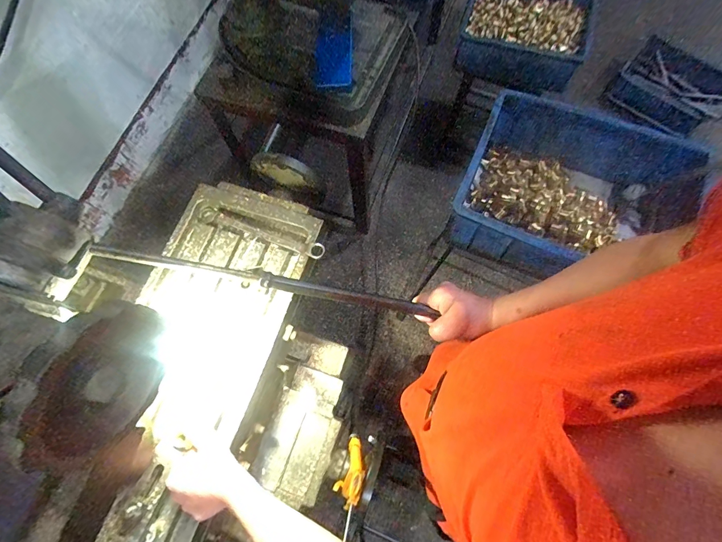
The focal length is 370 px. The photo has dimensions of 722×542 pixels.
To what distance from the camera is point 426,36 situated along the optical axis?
1.372 metres

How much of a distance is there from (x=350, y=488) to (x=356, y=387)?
0.751 meters

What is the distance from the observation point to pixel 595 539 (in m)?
0.160

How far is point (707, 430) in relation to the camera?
0.170 m

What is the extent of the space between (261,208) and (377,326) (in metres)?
0.854

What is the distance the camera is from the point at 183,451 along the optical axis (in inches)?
19.50

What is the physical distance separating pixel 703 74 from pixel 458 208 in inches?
63.17

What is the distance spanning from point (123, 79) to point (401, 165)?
1.117 m

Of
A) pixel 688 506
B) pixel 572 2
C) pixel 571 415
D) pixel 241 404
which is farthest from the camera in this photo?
pixel 572 2

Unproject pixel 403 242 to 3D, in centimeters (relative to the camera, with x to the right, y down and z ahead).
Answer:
(17.6, -11.7, 153.2)

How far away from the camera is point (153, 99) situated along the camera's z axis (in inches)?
62.34

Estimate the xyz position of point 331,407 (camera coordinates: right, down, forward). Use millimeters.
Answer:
(-57, 260, 703)

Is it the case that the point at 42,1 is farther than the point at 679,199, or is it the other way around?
the point at 42,1

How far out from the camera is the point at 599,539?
0.159m

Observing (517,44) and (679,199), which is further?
(517,44)

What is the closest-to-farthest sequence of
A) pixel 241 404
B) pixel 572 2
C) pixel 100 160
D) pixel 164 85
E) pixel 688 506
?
1. pixel 688 506
2. pixel 241 404
3. pixel 572 2
4. pixel 100 160
5. pixel 164 85

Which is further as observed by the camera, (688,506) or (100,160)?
(100,160)

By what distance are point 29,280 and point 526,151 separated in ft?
2.915

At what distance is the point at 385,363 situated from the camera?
138.2cm

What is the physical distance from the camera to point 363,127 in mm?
985

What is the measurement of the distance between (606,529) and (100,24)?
174.5 centimetres

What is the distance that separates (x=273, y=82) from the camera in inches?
41.32

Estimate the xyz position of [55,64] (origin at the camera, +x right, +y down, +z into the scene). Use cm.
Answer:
(-98.4, -66.7, 119.2)
